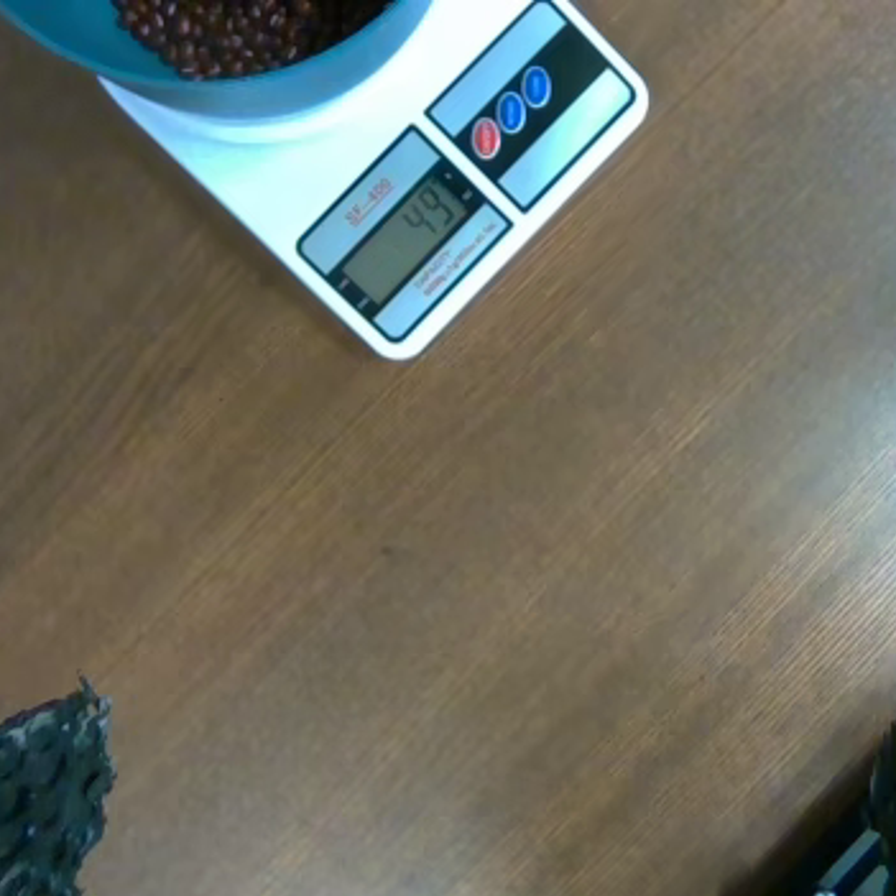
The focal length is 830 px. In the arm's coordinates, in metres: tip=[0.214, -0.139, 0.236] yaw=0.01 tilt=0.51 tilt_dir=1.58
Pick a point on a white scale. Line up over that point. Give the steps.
White scale: pixel (394, 202)
Spot straight below the gripper: (504, 574)
Offset right in the picture ≈ -0.045 m
Offset up in the picture ≈ 0.146 m
Picture right, in the arm's axes = (cos(yaw), sin(yaw)) = (cos(0.01), sin(0.01)) = (1.000, 0.010)
Picture up, in the arm's axes = (-sin(yaw), cos(yaw)) = (-0.010, 1.000)
Move = offset right * picture right + offset up * picture up = -0.045 * (1.000, 0.010) + 0.146 * (-0.010, 1.000) = (-0.046, 0.146) m
Goal = tip + move = (0.214, -0.139) + (-0.046, 0.146) = (0.168, 0.007) m
Length of the move = sqrt((-0.046)^2 + 0.146^2) = 0.153 m
Lined up before the move (within 0.02 m)? 0.153 >= 0.02, so no
